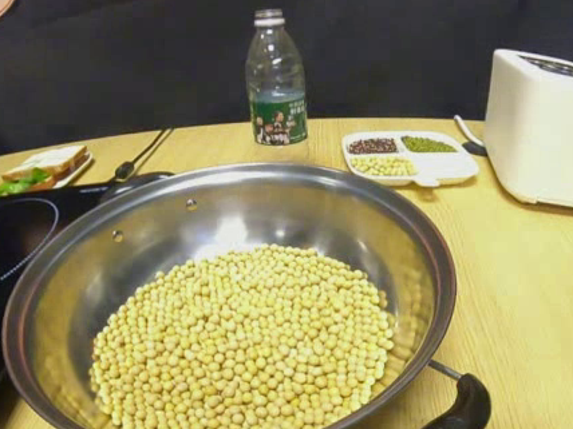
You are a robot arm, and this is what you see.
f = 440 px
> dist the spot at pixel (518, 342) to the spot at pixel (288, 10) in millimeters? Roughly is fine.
672 millimetres
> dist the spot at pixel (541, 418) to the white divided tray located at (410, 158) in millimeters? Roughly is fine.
367 millimetres
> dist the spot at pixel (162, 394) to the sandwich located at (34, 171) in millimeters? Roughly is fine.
450 millimetres
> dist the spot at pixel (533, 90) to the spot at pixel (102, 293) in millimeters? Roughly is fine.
422 millimetres
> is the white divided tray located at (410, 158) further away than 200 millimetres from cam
Yes
